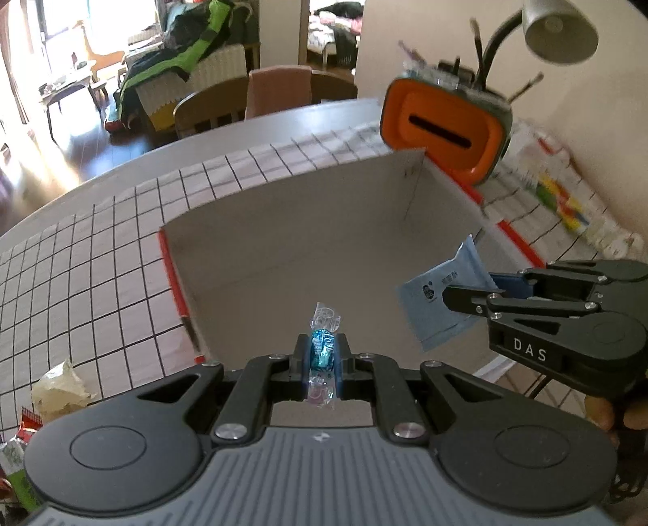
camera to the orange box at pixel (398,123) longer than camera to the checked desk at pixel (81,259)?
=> Yes.
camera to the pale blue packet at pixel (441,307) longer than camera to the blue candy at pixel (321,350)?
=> Yes.
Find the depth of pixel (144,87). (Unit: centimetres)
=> 127.2 cm.
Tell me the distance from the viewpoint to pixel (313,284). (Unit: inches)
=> 12.6 in.
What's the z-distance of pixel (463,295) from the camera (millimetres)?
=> 183 mm.
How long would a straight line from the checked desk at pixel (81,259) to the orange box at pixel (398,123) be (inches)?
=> 20.0 in.
